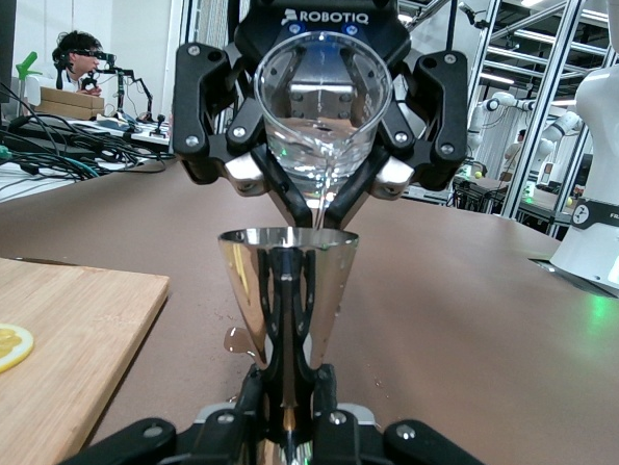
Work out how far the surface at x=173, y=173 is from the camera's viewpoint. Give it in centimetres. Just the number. 107.7
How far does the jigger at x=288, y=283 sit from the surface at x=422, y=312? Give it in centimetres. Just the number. 38.8
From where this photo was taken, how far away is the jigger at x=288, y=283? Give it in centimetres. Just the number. 11.7
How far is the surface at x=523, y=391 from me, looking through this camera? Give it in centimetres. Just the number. 34.0
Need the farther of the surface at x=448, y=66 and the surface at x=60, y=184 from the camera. surface at x=60, y=184
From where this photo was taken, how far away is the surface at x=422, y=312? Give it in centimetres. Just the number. 47.0
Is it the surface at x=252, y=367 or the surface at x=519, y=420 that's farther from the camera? surface at x=519, y=420
